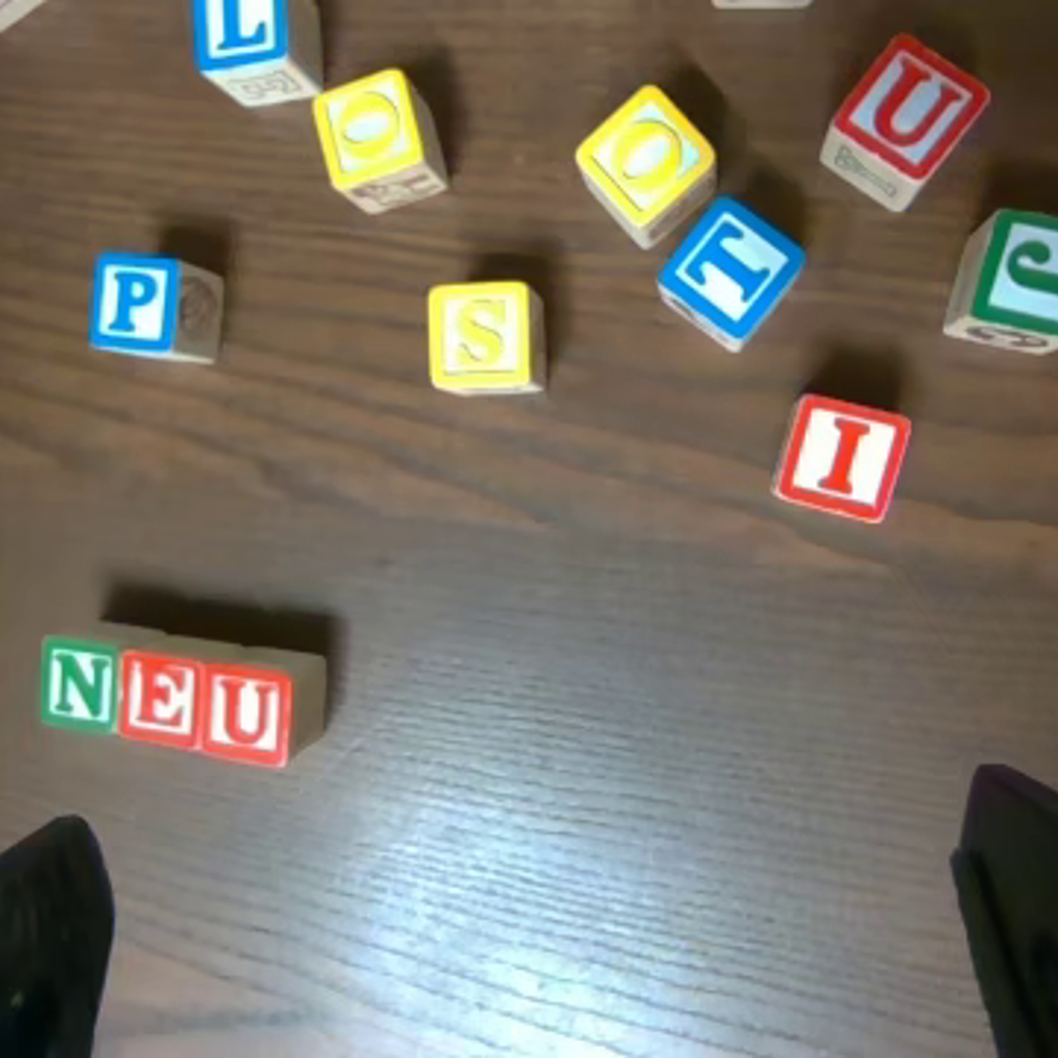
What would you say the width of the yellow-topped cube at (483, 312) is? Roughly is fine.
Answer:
3 centimeters
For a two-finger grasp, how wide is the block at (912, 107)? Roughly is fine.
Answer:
3 centimeters
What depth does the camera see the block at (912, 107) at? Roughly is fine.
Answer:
25 centimeters
